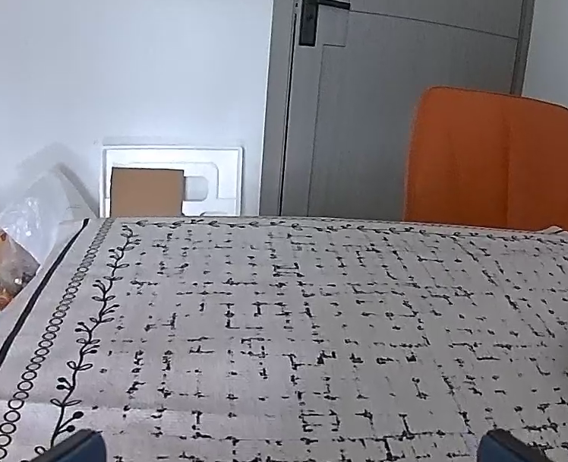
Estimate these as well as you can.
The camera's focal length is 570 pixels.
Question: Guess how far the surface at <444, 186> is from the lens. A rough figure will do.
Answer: about 881 mm

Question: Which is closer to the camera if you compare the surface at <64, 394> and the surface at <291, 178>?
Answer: the surface at <64, 394>

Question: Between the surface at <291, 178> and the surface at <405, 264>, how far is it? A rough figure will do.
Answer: about 1344 mm

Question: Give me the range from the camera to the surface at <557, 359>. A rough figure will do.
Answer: about 419 mm

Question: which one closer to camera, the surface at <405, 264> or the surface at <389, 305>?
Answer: the surface at <389, 305>

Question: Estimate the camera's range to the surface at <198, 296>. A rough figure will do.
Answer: about 477 mm

